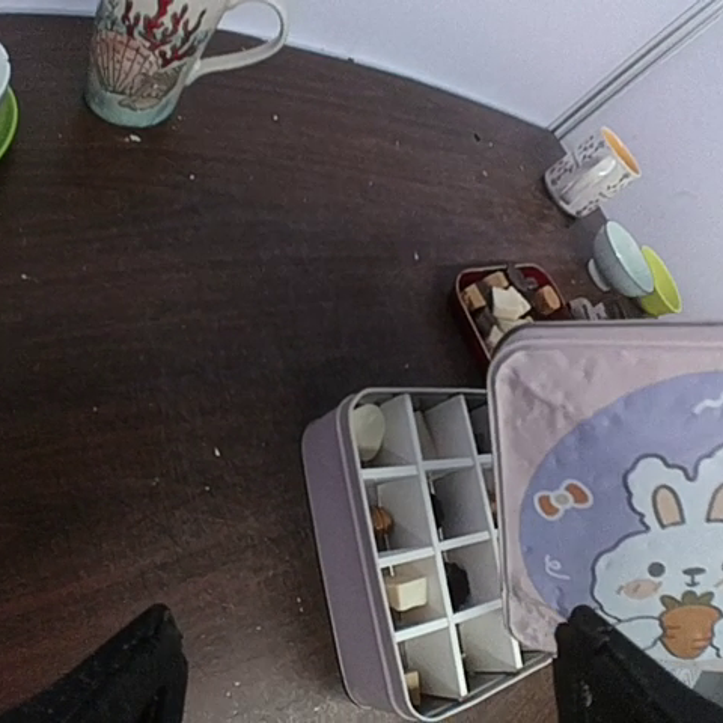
Operator: how much to move the arm left or right and up or down so it lines up with the white divided box at (440, 646)
Robot: Right 0.039 meters, down 0.150 meters
Operator: Forward gap along the tool axis between gripper tips and the white divided box at (440, 646)?
Robot: ~0.103 meters
